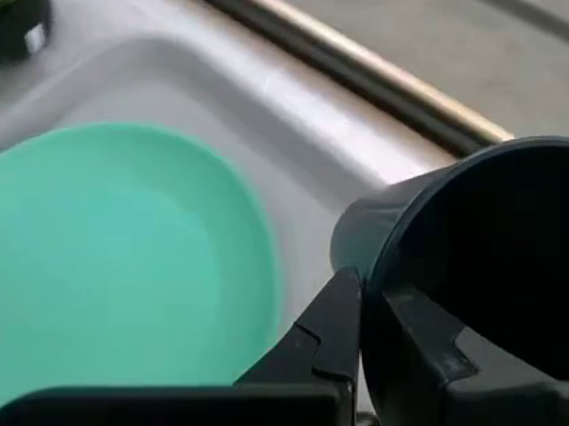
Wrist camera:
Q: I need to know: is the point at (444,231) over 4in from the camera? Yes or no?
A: Yes.
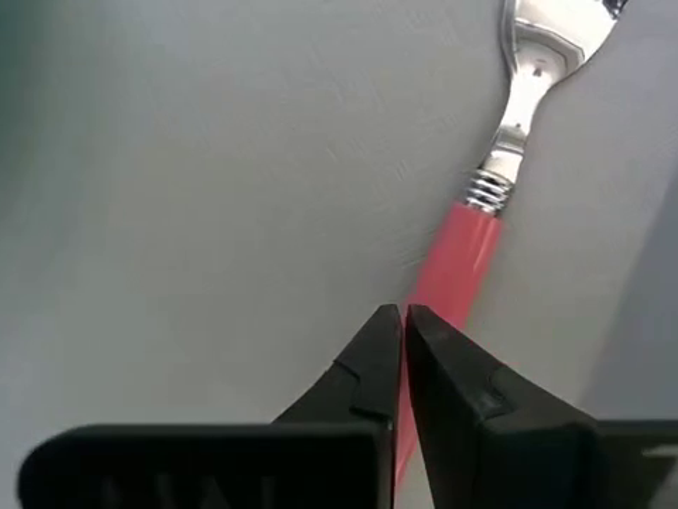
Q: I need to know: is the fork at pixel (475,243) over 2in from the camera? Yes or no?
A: Yes.
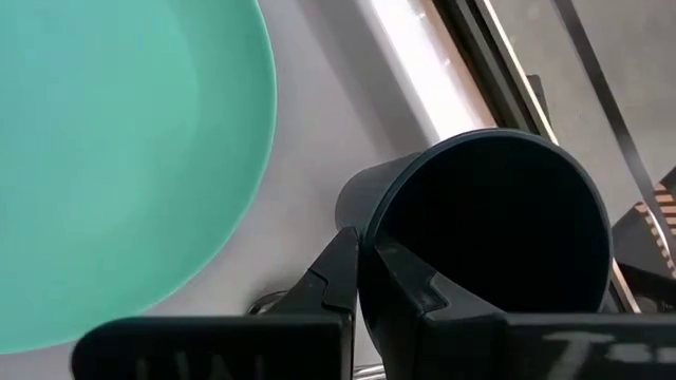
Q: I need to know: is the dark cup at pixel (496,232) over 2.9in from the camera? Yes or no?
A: Yes.
